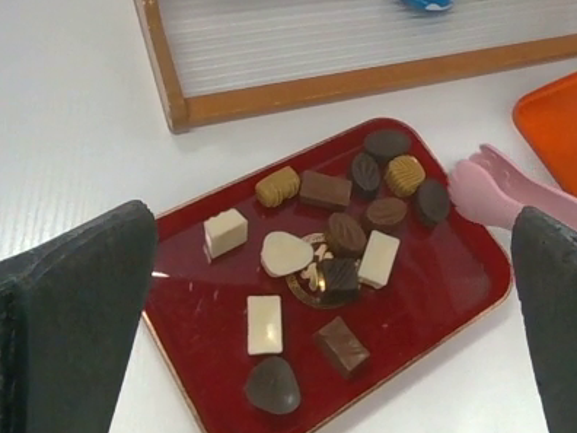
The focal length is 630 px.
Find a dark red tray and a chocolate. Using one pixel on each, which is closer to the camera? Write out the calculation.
Dark red tray: pixel (450, 282), depth ≈ 45.4 cm
Chocolate: pixel (343, 349), depth ≈ 39.9 cm
Compare the depths: 39.9 < 45.4
Closer to the camera: chocolate
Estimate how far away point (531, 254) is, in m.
0.132
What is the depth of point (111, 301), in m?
0.122
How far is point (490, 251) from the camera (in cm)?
47.2
